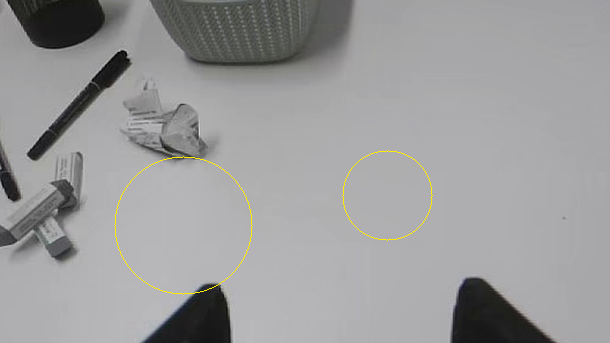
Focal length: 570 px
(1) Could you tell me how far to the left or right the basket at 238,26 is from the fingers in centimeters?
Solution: 8.3 cm to the left
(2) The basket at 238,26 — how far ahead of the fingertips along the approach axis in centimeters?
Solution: 41.4 cm
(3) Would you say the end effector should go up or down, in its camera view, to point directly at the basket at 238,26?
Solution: up
